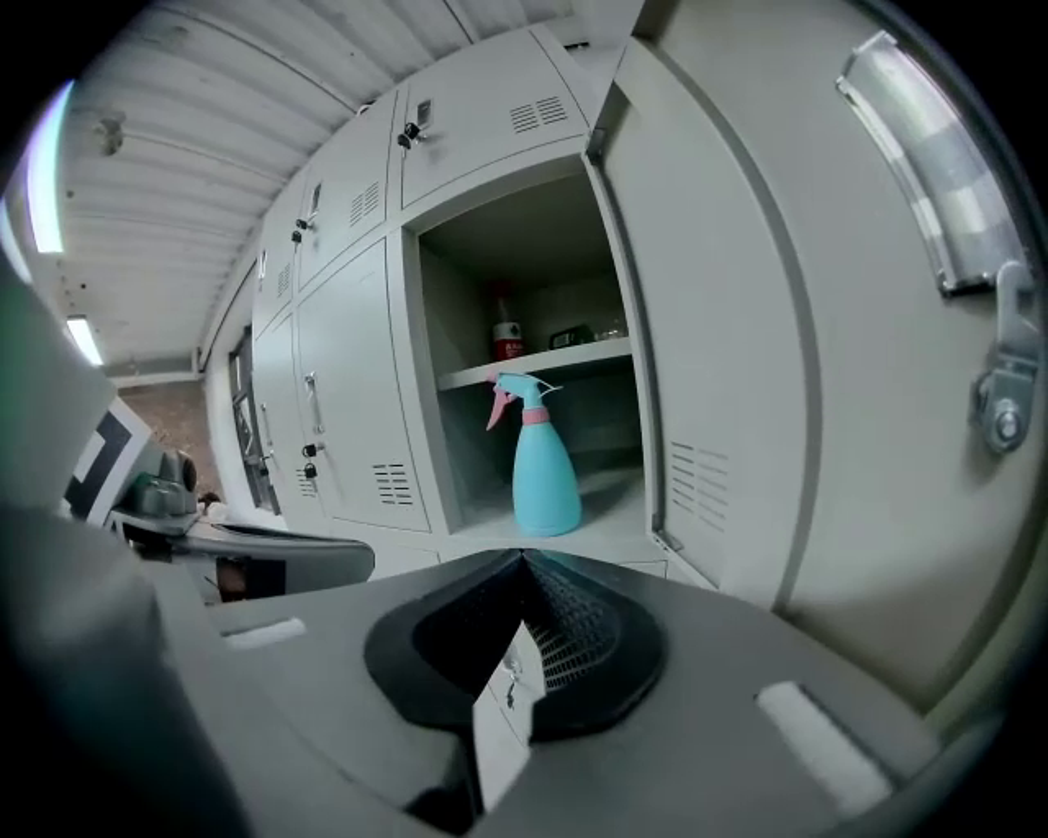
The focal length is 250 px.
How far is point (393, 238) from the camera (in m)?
0.27
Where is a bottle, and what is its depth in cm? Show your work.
Pixel: (544, 462)
Endpoints: (514, 374), (551, 535)
Apparent size = sqrt((551 - 514)^2 + (535 - 374)^2) = 165 px
True size ≈ 19.1 cm
Distance from the camera = focal length * true size / apparent size = 250 * 19.1 / 165 = 28.9 cm
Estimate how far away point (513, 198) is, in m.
0.25
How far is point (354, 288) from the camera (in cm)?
29.6
